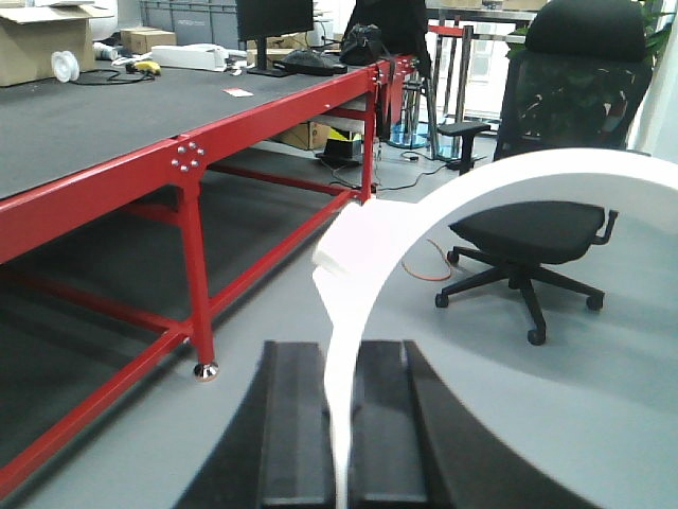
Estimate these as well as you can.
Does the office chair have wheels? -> Yes, it has wheels.
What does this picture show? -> A robot or hand-held gripper's view of a workspace with a long red-framed table, a black office chair, a grey floor and a curved white piece in the foreground.
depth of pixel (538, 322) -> 1.8 metres
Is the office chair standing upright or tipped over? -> The office chair is standing upright.
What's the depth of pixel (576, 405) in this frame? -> 1.6 metres
